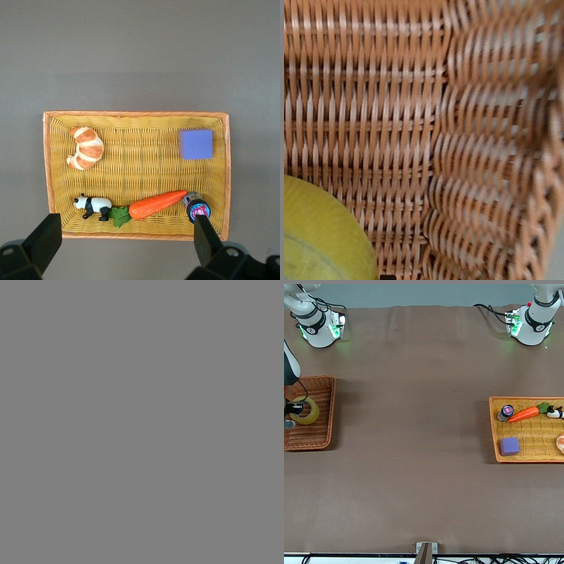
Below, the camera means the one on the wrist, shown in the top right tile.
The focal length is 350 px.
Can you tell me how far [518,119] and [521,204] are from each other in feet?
0.11

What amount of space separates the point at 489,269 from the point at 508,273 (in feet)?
0.03

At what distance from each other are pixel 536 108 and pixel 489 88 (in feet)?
0.08

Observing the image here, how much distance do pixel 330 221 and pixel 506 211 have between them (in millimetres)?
71

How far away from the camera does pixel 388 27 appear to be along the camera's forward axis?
16.0 centimetres

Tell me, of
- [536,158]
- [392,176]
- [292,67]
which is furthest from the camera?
[392,176]

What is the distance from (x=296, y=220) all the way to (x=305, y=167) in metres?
0.07

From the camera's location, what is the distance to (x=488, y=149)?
153 millimetres

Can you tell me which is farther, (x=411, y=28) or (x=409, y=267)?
(x=409, y=267)

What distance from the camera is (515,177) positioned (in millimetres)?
140

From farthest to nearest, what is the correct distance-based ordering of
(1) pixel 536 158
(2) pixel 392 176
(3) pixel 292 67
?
(2) pixel 392 176
(3) pixel 292 67
(1) pixel 536 158

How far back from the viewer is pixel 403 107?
0.562ft

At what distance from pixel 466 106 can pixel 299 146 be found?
0.08 meters

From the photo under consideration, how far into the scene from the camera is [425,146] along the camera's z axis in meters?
0.18

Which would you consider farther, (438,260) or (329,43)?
(438,260)

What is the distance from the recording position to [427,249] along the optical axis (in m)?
0.19

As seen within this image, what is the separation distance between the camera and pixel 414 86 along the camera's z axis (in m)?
0.17

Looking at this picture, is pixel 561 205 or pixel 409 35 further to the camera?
pixel 409 35

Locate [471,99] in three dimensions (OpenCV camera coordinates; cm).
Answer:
(2.0, -1.8, 16.0)

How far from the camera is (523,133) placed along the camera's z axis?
13.7 cm

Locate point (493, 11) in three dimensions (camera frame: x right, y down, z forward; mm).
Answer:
(27, -51, 147)

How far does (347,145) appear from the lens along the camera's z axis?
6.74 inches

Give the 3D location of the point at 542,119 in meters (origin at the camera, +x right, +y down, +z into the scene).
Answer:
(0.041, -0.007, 0.130)
